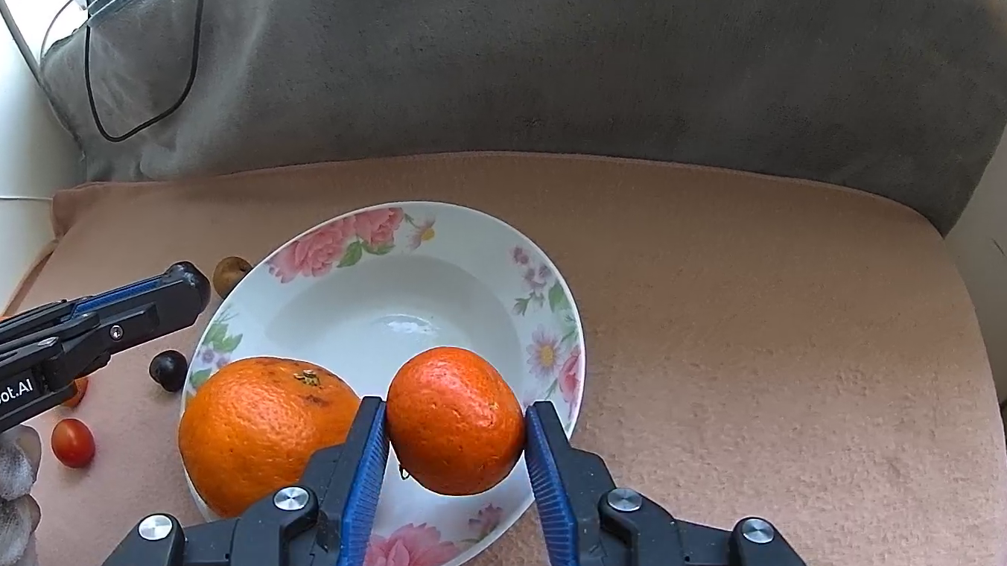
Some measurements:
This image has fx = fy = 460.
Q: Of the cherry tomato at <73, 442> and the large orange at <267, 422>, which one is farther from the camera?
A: cherry tomato
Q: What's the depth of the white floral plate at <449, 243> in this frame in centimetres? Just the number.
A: 21.5
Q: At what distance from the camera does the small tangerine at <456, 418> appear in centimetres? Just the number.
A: 10.4
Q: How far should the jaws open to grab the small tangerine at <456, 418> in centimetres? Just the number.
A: 3.4
